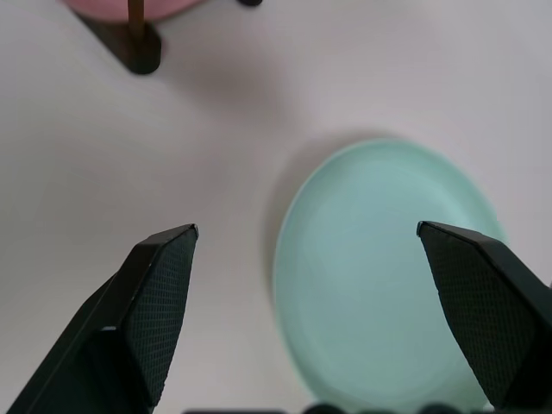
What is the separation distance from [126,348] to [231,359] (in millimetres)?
142

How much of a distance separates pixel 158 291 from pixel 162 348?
0.044 ft

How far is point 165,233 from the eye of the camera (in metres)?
0.092

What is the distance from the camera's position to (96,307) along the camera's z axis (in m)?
0.063

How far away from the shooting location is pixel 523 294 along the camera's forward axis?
6.3 cm

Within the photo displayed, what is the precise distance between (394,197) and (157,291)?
0.694 feet

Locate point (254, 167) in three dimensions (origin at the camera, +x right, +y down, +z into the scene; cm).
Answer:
(-1.1, -2.5, 21.5)

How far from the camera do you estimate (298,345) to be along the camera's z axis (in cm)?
20.6

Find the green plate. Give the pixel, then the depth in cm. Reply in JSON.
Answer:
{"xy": [379, 285], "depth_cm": 23.5}

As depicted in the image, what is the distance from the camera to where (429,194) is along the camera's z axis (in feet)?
0.846

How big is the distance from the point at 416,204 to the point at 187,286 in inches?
8.14

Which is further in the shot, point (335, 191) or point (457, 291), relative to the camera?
point (335, 191)

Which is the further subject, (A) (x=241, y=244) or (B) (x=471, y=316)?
(A) (x=241, y=244)

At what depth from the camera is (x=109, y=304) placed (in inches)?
2.48

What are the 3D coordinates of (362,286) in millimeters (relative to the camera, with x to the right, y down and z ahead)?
(61, 54, 231)

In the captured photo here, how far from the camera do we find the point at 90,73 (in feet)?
0.629

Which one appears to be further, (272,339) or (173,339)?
(272,339)

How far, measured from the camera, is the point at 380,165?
24.7 centimetres
